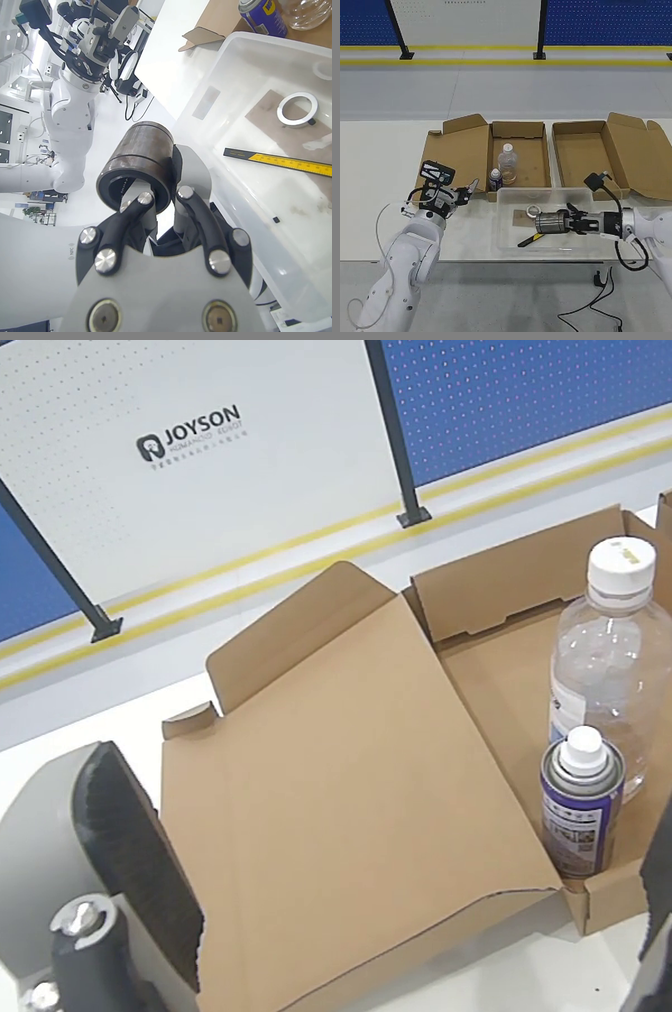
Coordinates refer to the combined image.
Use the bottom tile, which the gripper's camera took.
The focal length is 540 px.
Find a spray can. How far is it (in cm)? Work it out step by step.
Location: (578, 803)
Edge pixels: (542, 795), (619, 810)
Size in the image = √((619 − 542)² + (810 − 795)²) = 78 px
Physical size ≈ 4.2 cm
Distance from the camera = focal length × physical size ÷ size in the image = 540 × 4.2 ÷ 78 = 29.1 cm
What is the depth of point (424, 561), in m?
2.17
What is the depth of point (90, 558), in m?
2.22
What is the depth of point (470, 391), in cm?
213.0
